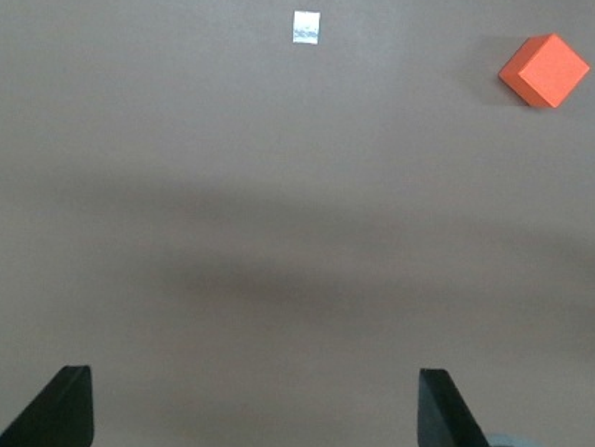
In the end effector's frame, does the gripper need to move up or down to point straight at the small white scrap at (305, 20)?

Up.

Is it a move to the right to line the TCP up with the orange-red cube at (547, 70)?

Yes.

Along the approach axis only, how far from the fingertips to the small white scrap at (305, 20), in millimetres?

About 387 mm.

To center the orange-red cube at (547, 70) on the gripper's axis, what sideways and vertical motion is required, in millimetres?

242 mm to the right and 123 mm up.

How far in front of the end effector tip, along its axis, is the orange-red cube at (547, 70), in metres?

About 0.350 m.

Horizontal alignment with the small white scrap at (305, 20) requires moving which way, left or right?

Right.

